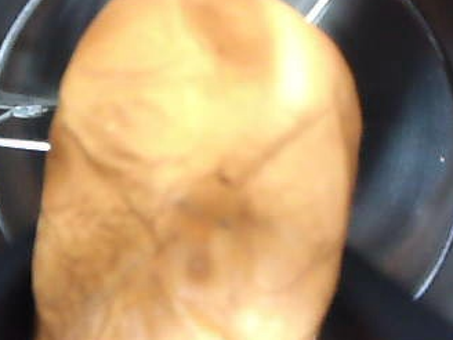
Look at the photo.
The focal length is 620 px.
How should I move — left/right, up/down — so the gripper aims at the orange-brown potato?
0.4 cm right, then 2.3 cm up
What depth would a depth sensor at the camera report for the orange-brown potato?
8.9 cm
